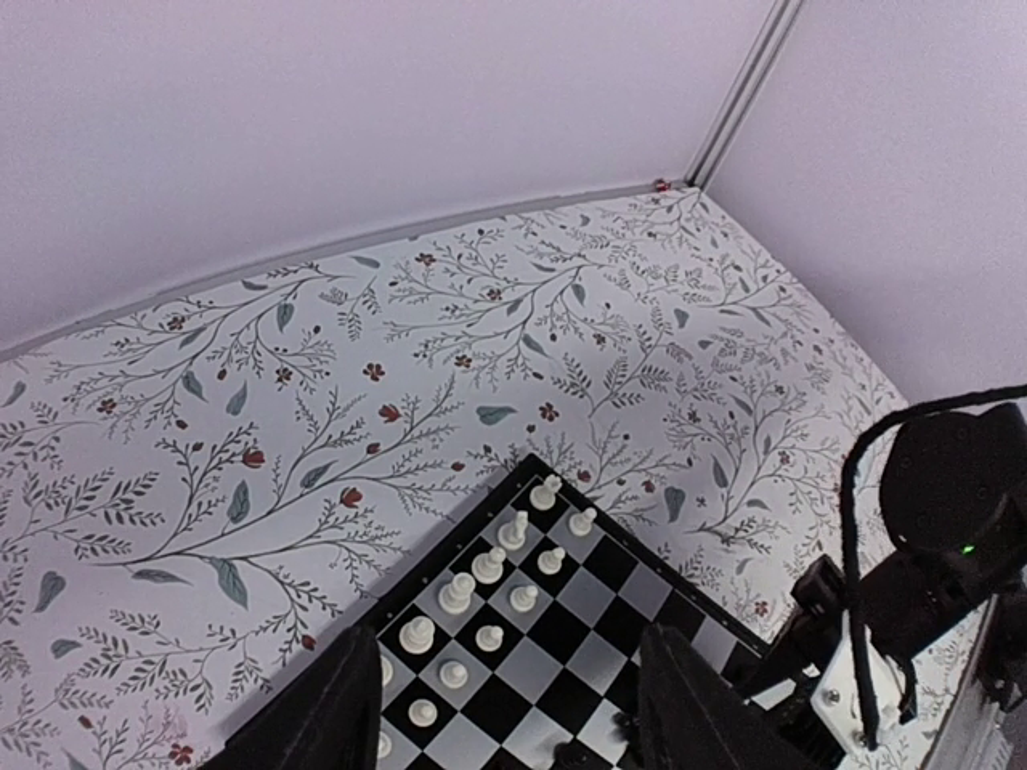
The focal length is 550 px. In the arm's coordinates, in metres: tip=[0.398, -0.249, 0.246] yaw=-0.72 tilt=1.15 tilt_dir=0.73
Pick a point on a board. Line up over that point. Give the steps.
Board: pixel (557, 685)
Spot straight below the gripper: (402, 717)
Offset right in the image ≈ 0.091 m
Offset up in the image ≈ 0.024 m
Image right, in the arm's axes = (cos(yaw), sin(yaw)) = (cos(-0.72), sin(-0.72)) = (0.752, -0.659)
Image up, in the arm's axes = (-sin(yaw), cos(yaw)) = (0.659, 0.752)
Move = offset right * image right + offset up * image up = 0.091 * (0.752, -0.659) + 0.024 * (0.659, 0.752) = (0.084, -0.042) m
Target = tip + move = (0.398, -0.249) + (0.084, -0.042) = (0.482, -0.291) m
Length of the move = sqrt(0.084^2 + (-0.042)^2) = 0.094 m
Lined up before the move (within 0.02 m)? 0.094 >= 0.02, so no
